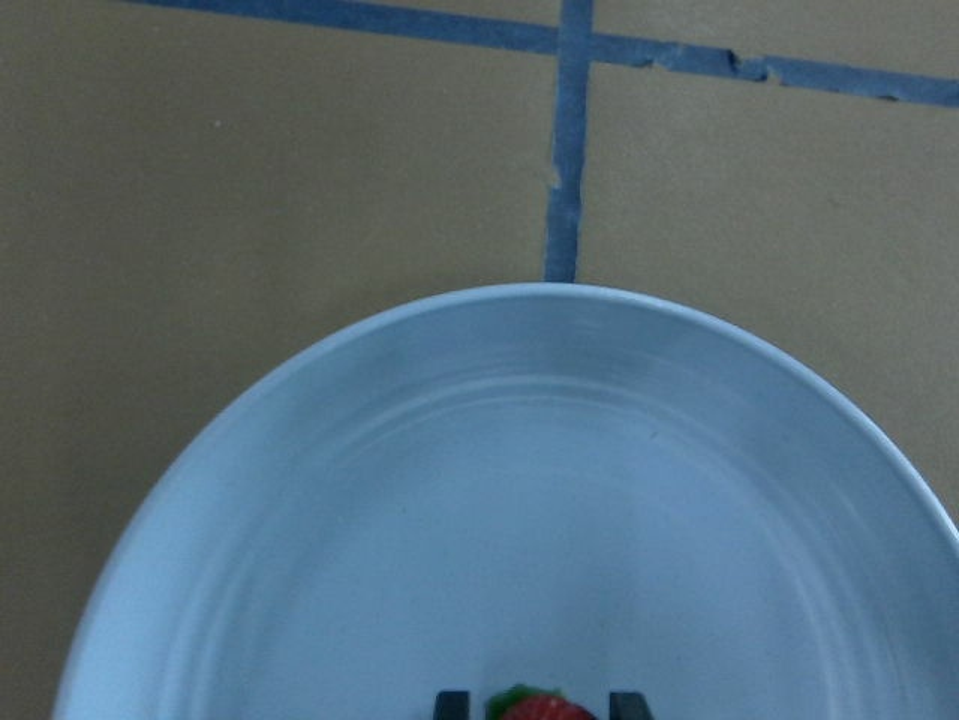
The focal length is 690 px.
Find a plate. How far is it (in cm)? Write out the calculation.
Pixel: (585, 491)
Opposite edges: (507, 285), (507, 684)
Size in pixels = 684 - 285 = 399 px
True size ≈ 9.5 cm
Distance = focal length × true size / size in pixels = 690 × 9.5 / 399 = 16.4 cm
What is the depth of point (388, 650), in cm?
16.5
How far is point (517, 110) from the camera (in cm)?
19.9
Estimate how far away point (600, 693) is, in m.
0.167
